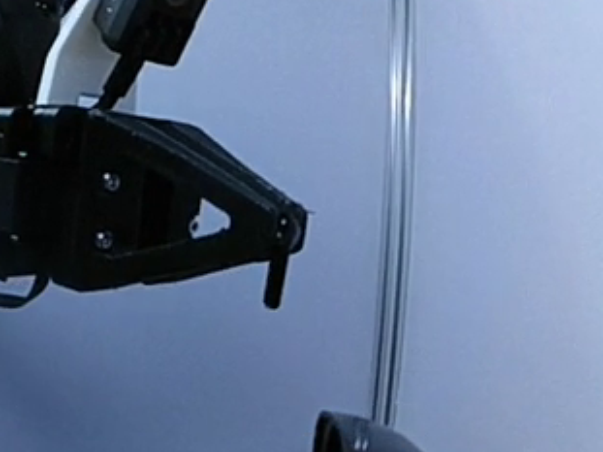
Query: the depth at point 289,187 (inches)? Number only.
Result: 35.1
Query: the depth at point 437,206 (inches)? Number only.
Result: 35.6
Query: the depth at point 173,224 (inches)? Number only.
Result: 10.0
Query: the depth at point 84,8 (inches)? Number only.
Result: 9.4
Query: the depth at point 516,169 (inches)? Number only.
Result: 30.5
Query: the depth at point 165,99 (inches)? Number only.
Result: 31.7
